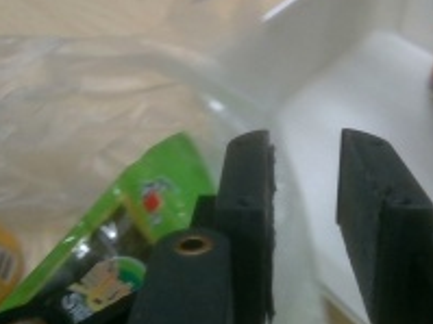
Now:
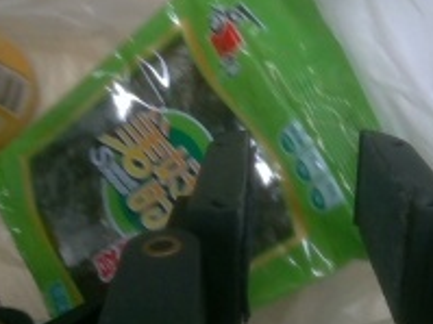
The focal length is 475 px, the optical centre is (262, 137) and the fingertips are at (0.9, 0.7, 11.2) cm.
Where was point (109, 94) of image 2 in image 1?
[76, 253]
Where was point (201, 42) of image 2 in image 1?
[136, 206]
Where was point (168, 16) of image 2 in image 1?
[114, 192]
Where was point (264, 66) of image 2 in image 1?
[177, 215]
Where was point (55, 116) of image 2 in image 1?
[35, 276]
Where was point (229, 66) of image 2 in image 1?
[155, 219]
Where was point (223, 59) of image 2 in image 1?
[151, 216]
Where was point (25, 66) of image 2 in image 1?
[13, 243]
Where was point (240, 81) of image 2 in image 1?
[162, 228]
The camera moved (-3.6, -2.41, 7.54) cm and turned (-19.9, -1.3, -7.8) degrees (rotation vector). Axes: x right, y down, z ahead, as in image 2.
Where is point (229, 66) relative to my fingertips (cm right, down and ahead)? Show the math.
In image 1: (155, 219)
Lens distortion: small
With the camera's turn undone = (155, 219) rotated by (19.9, 1.3, 7.8) degrees = (167, 38)
Disparity in x = 167 - 229 = -62 px
Pixels from centre = 167 - 262 = -95 px
Depth = (focal length · move right - pixels from centre · move ahead) / disparity = (475 · (-3.6) - (-95) · 7.54) / (-62) = (-1710 - (-716.3)) / (-62) = -993.7 / (-62) = 16.0 cm
Right of the camera = (x - centre x) · depth / focal length = (229 - 262) · 16.0 / 475 = -1.1 cm
Down from the camera = (y - centre y) · depth / focal length = (66 - 137) · 16.0 / 475 = -2.4 cm
From the fingertips = (right, down, depth) - fingertips = (-1.1, -2.4, 16.0) - (0.9, 0.7, 11.2) = (-2.0, -3.1, 4.8) cm
Between the fingers? no
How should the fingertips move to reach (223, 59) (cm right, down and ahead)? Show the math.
In image 1: (151, 216)
Lens distortion: small
With the camera's turn undone = (151, 216) rotated by (19.9, 1.3, 7.8) degrees = (163, 35)
Disparity in x = 163 - 223 = -60 px
Pixels from centre = 163 - 262 = -99 px
Depth = (focal length · move right - pixels from centre · move ahead) / disparity = (475 · (-3.6) - (-99) · 7.54) / (-60) = (-1710 - (-746.46)) / (-60) = -963.54 / (-60) = 16.1 cm
Right of the camera = (x - centre x) · depth / focal length = (223 - 262) · 16.1 / 475 = -1.3 cm
Down from the camera = (y - centre y) · depth / focal length = (59 - 137) · 16.1 / 475 = -2.6 cm
From the fingertips = (right, down, depth) - fingertips = (-1.3, -2.6, 16.1) - (0.9, 0.7, 11.2) = (-2.2, -3.3, 4.9) cm
Between the fingers? no
